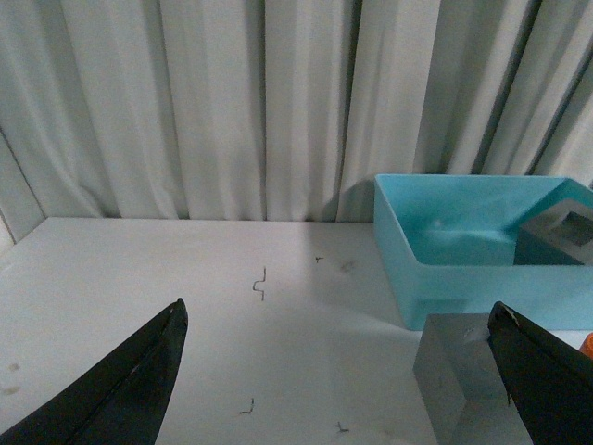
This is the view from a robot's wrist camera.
<question>Side offset from my fingertips to the round-recess cube at pixel <459, 375> (inches)?</question>
<answer>5 in right</answer>
<question>How much approach distance remains between the fingertips and the round-recess cube at pixel <459, 375> (inches)?</question>
<answer>roughly 4 in</answer>
<question>In the hand cam, gripper up or down to aim squarely at the round-recess cube at pixel <459, 375>?</question>
<answer>down</answer>
